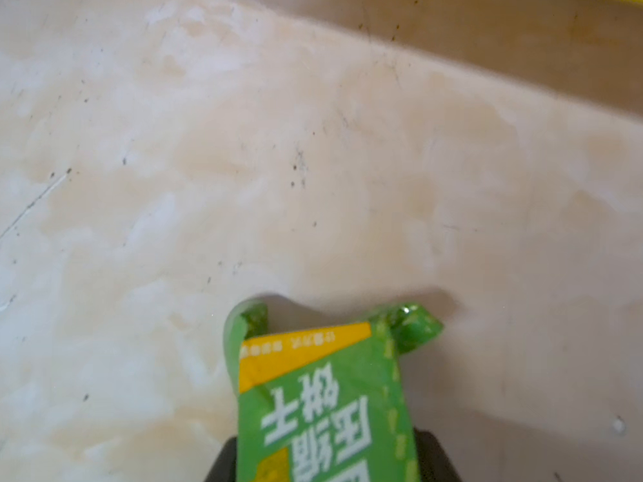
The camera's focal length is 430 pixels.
Operator: Please report the distance between the lens and the spot at pixel (158, 451).
A: 10.7 cm
B: 17.6 cm
Robot: A
Operator: Judge whether the spot at pixel (560, 227) lies more than 27 cm away from the camera.
A: Yes
B: No
Robot: B
Operator: Hey, which is nearer the camera, the spot at pixel (608, 189) or the spot at pixel (613, 430)?
A: the spot at pixel (613, 430)
B: the spot at pixel (608, 189)
Robot: A
Operator: Give the depth of the spot at pixel (376, 182) relative to the camera.
A: 47.6 cm
B: 24.8 cm
C: 12.9 cm
Robot: C
Operator: distance the spot at pixel (608, 189) and the spot at pixel (266, 453)
A: 11.4 cm
B: 32.5 cm
C: 19.3 cm
Robot: A
Operator: Which is more close to camera, the spot at pixel (266, 453) or the spot at pixel (525, 278)?
A: the spot at pixel (266, 453)
B: the spot at pixel (525, 278)
Robot: A
